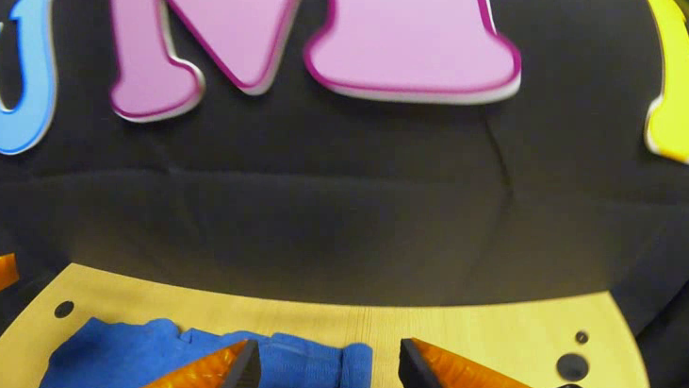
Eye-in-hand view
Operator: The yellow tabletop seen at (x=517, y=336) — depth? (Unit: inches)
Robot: Approx. 12.0 in.
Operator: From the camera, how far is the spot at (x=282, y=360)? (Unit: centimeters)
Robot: Approx. 28.9 cm.
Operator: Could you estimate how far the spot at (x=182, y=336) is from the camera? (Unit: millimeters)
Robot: Approx. 319 mm.
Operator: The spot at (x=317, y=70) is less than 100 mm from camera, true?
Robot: No.
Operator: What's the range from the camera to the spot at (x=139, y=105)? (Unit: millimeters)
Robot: Approx. 213 mm.
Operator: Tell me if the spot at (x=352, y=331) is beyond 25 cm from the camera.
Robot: Yes.
